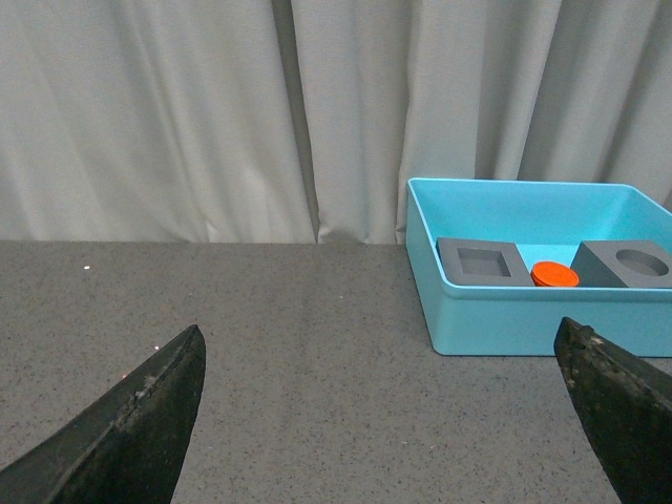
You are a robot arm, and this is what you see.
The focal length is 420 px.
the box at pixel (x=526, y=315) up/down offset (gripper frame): Down: 183mm.
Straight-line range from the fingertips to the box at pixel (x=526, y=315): 352mm.
